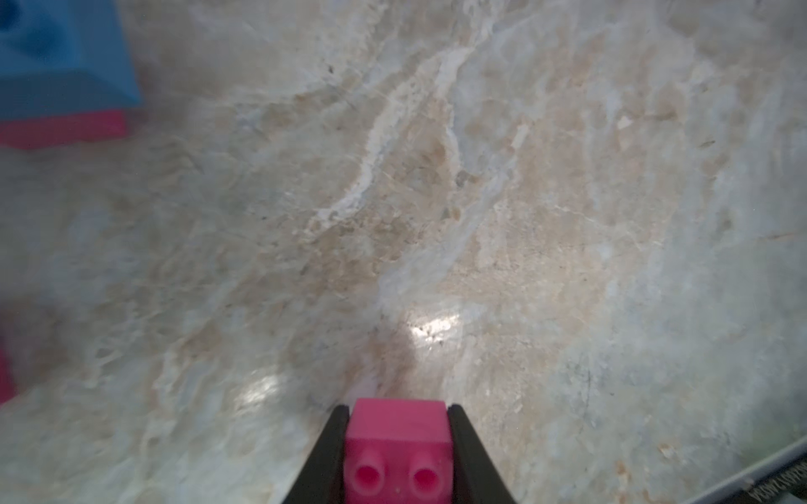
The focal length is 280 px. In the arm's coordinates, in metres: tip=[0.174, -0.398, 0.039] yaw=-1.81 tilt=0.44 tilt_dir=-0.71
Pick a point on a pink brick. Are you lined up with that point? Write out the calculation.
Pink brick: pixel (399, 450)
Spot straight below the gripper: (398, 416)
Offset right in the picture ~ -0.003 m
Offset up in the picture ~ 0.002 m
Picture right, in the arm's axes = (cos(yaw), sin(yaw)) = (cos(-1.81), sin(-1.81)) = (-0.237, -0.972)
Picture up, in the arm's axes = (-sin(yaw), cos(yaw)) = (0.972, -0.237)
Move = offset right * picture right + offset up * picture up = -0.003 * (-0.237, -0.972) + 0.002 * (0.972, -0.237) = (0.003, 0.002) m
Target = tip + move = (0.174, -0.398) + (0.003, 0.002) = (0.177, -0.396) m
Distance to move = sqrt(0.003**2 + 0.002**2) = 0.004 m
Lined up (within 0.02 m)? 0.004 < 0.02, so yes
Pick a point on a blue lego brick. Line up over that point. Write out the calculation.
Blue lego brick: pixel (65, 65)
Spot straight below the gripper: (398, 416)
Offset right in the picture ~ -0.073 m
Offset up in the picture ~ 0.091 m
Picture right, in the arm's axes = (cos(yaw), sin(yaw)) = (cos(-1.81), sin(-1.81)) = (-0.237, -0.972)
Picture up, in the arm's axes = (-sin(yaw), cos(yaw)) = (0.972, -0.237)
Move = offset right * picture right + offset up * picture up = -0.073 * (-0.237, -0.972) + 0.091 * (0.972, -0.237) = (0.106, 0.049) m
Target = tip + move = (0.174, -0.398) + (0.106, 0.049) = (0.280, -0.349) m
Distance to move = sqrt(0.106**2 + 0.049**2) = 0.117 m
Lined up already (within 0.02 m)? 0.117 >= 0.02, so no
